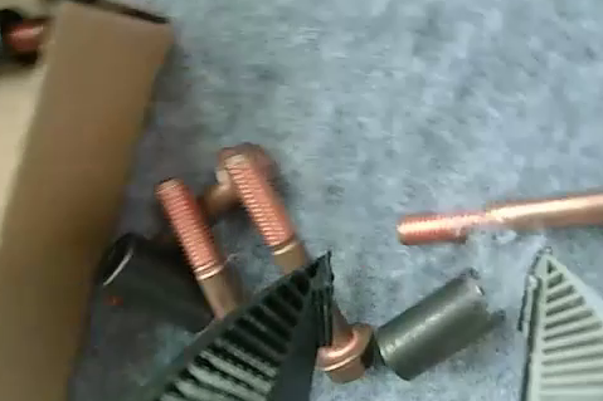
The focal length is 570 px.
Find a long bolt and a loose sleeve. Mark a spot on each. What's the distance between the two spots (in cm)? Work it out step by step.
Long bolt: pixel (541, 213), depth ~ 15.8 cm
Loose sleeve: pixel (439, 326), depth ~ 15.8 cm
Difference in the image plane ~ 4.2 cm
Depth difference = 15.8 - 15.8 = 0.0 cm
Total distance = sqrt(difference in the image plane**2 + depth difference**2) = sqrt(4.2**2 + 0.0**2) = 4.2 cm
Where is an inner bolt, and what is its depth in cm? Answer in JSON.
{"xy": [271, 224], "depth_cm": 15.8}
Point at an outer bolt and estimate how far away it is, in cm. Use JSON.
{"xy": [191, 236], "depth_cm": 16.5}
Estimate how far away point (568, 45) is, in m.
0.155
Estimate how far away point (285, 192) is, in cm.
17.7
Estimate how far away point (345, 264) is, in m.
0.177
